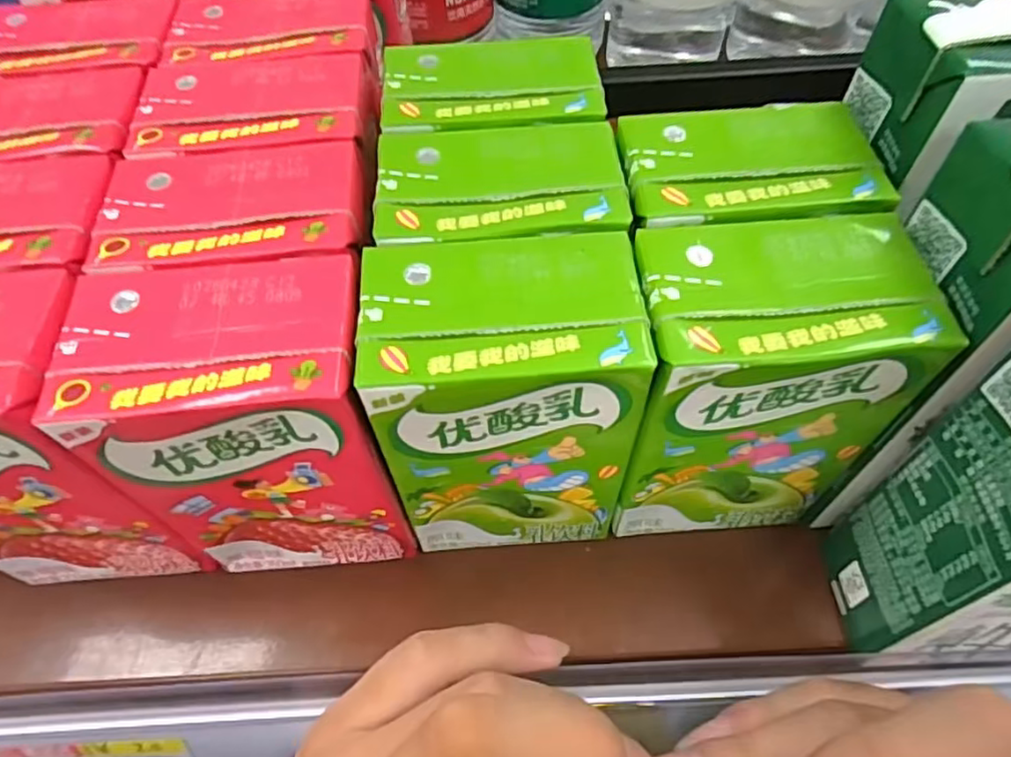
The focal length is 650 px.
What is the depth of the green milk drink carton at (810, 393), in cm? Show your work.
Endpoints: (653, 342), (967, 342)
Real span ≈ 8.8 cm
Span in pixels = 967 - 653 = 314 px
Distance = focal length · real span / span in pixels = 650 · 8.8 / 314 = 18.2 cm
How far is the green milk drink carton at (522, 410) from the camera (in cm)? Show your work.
Endpoints: (500, 239), (500, 546)
Real span ≈ 8.7 cm
Span in pixels = 546 - 239 = 307 px
Distance = focal length · real span / span in pixels = 650 · 8.7 / 307 = 18.4 cm
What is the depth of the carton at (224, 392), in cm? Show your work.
Endpoints: (32, 420), (362, 420)
Real span ≈ 9.2 cm
Span in pixels = 362 - 32 = 330 px
Distance = focal length · real span / span in pixels = 650 · 9.2 / 330 = 18.1 cm
